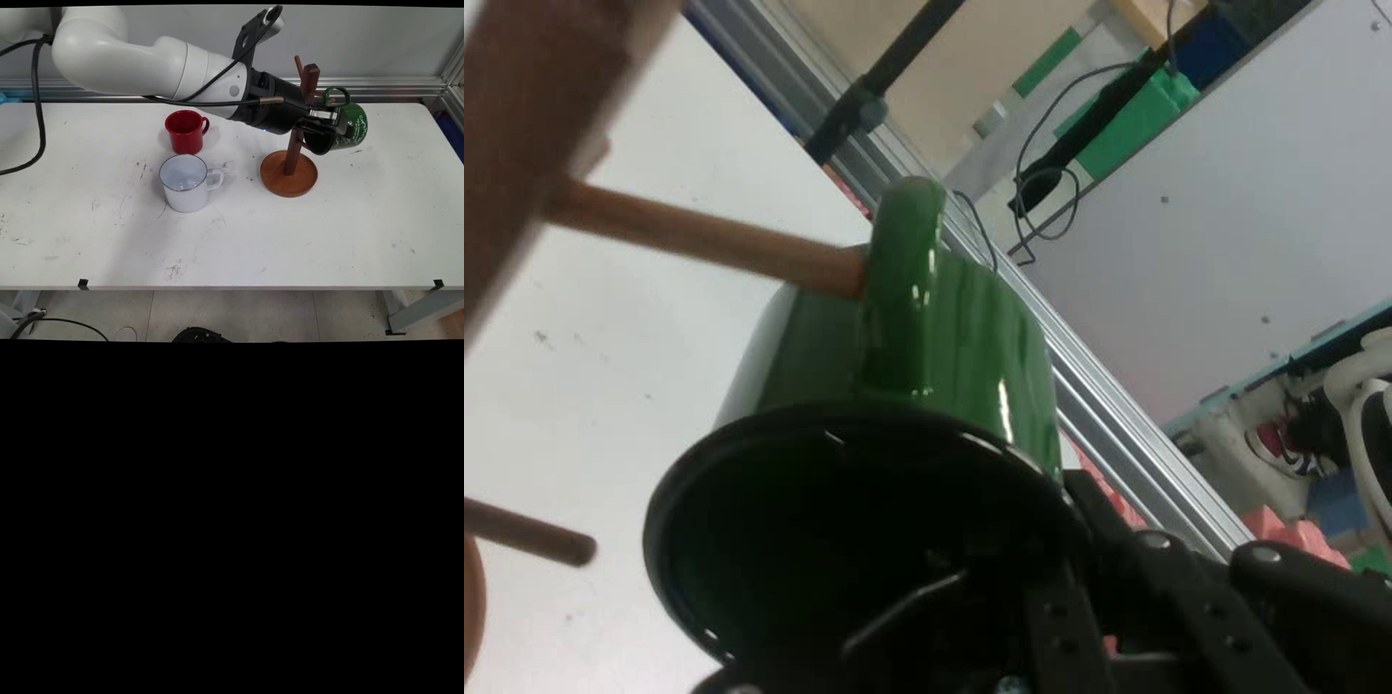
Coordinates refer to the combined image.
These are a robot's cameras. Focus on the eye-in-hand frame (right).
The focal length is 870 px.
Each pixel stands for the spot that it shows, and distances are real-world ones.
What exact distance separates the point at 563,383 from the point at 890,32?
550mm

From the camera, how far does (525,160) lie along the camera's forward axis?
0.144 m

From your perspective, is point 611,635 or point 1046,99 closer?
point 611,635

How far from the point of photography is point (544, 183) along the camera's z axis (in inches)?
5.75

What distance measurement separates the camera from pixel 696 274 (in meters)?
0.555

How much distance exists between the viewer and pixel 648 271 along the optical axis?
53.0cm

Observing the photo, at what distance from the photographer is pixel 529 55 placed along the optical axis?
132mm

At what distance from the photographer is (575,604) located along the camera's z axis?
40.1cm

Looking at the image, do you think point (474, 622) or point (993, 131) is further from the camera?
point (993, 131)

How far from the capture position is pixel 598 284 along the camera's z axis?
0.502m

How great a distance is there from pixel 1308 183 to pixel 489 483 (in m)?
0.866

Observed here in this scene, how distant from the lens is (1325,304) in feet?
3.334

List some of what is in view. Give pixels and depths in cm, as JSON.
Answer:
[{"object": "peg", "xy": [704, 236], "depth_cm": 15.9}]

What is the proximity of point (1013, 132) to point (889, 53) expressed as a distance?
0.326 metres

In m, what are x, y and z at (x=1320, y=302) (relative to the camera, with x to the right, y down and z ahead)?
(0.450, -0.050, 1.017)

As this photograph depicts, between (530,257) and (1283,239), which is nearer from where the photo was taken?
(530,257)

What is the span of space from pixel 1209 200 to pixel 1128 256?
115 millimetres

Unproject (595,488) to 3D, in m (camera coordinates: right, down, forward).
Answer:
(-0.165, 0.070, 0.436)
